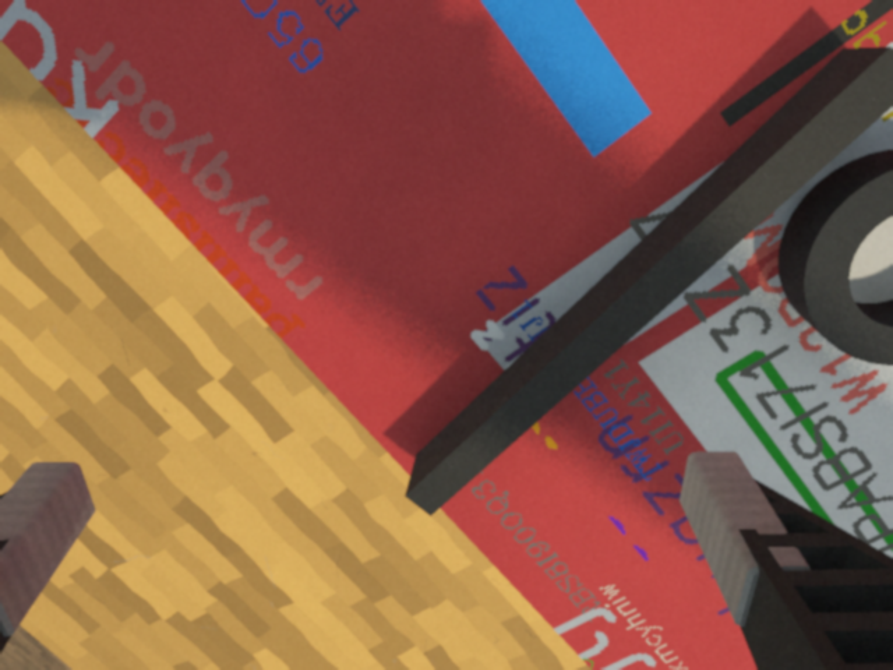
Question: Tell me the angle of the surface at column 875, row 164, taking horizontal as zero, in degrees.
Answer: 90

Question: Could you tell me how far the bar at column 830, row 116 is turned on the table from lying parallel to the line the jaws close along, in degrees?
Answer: 48

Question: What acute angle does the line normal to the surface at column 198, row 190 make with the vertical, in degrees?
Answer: 0

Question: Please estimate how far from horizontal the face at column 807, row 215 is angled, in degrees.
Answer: 90

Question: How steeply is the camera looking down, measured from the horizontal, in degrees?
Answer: 67

